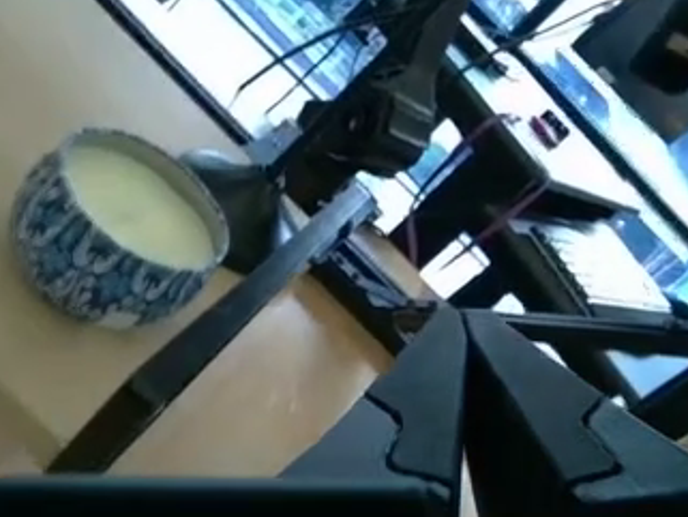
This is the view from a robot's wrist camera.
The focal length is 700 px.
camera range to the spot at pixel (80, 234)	194 mm
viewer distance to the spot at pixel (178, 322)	245 mm
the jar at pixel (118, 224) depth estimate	205 mm
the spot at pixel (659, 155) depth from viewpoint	3218 mm
